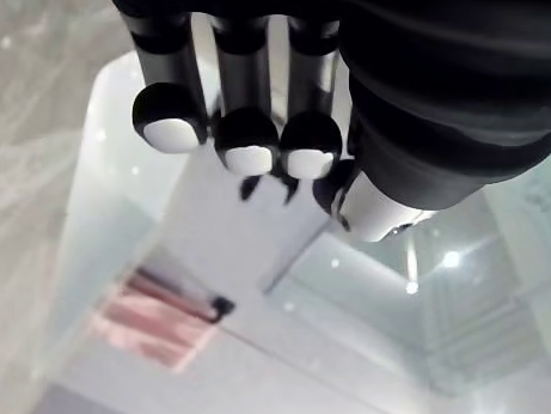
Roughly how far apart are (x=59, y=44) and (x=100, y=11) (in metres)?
0.02

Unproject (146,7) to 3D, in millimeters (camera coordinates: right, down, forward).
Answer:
(-27, -42, 76)

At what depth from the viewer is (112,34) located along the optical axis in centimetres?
15.9

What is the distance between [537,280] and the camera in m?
0.69

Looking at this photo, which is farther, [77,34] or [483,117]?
[77,34]

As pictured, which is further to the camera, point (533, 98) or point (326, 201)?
point (326, 201)

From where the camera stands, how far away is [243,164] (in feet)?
0.36

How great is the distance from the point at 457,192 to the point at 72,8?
0.471ft

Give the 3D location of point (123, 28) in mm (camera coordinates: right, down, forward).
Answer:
(-68, -80, 161)

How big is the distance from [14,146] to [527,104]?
178 millimetres

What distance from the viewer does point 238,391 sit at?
3.845 feet

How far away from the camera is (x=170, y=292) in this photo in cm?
93.2

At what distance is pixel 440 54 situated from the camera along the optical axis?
49 millimetres

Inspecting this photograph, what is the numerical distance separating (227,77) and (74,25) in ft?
0.26

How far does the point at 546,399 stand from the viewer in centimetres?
87.9

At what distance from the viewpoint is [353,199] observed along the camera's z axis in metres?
0.10

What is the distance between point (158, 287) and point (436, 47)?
37.89 inches

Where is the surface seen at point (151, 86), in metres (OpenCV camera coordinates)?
(-0.033, -0.032, 0.096)

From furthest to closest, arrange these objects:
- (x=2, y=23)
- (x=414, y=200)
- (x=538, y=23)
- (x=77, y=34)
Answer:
1. (x=77, y=34)
2. (x=2, y=23)
3. (x=414, y=200)
4. (x=538, y=23)

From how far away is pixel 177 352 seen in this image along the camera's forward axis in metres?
1.02

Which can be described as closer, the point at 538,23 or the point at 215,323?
the point at 538,23

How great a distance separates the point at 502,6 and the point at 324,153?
0.205 feet

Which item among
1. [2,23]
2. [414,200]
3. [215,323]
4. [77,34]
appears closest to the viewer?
[414,200]
